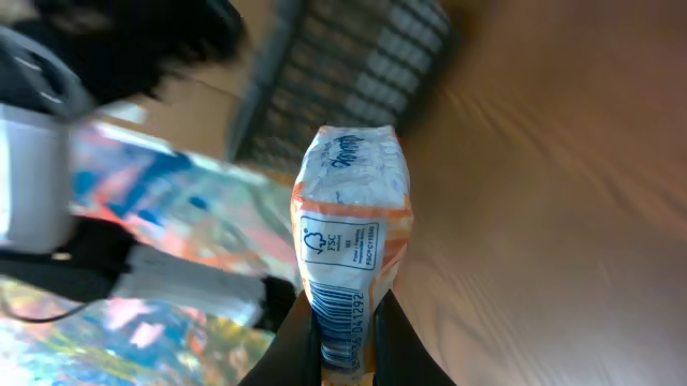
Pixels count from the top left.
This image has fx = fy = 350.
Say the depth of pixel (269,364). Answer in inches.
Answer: Somewhere near 2.4 inches.
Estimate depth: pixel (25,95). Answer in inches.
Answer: Looks like 11.6 inches.
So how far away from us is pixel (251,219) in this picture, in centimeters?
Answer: The depth is 115.6 centimeters.
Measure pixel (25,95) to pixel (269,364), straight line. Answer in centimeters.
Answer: Looks like 36.5 centimeters.
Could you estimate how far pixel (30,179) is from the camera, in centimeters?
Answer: Its depth is about 34.3 centimeters.
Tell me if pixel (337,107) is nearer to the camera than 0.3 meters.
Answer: no
